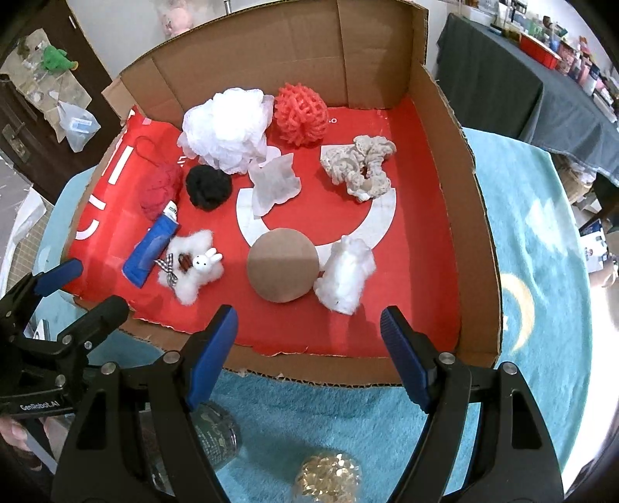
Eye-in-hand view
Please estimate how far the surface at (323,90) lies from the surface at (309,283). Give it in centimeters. roughly 20.8cm
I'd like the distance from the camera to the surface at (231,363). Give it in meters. Close to 0.119m.
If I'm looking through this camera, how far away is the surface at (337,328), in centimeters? About 15.2cm from the camera.
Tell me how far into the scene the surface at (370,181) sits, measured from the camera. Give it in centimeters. It's 17.8cm away.
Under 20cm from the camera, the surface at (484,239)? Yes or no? Yes
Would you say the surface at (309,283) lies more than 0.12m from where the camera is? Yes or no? Yes
